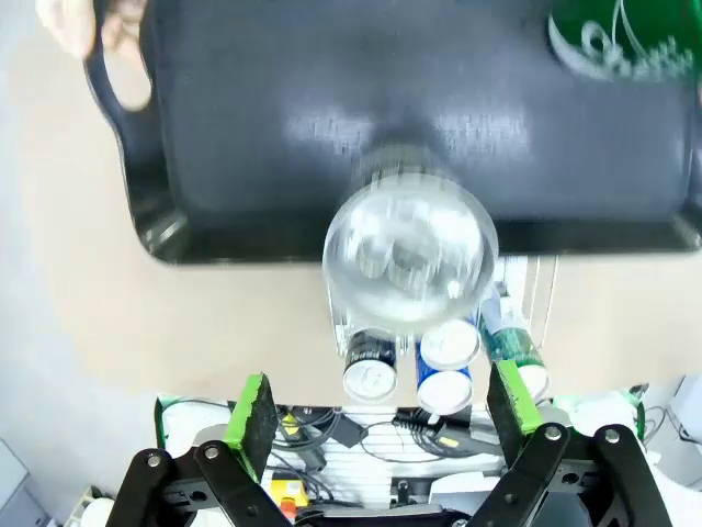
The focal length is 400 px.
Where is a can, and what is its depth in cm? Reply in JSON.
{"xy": [369, 372], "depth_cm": 36.3}
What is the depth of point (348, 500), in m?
0.857
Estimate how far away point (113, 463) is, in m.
2.178
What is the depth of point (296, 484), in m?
0.789
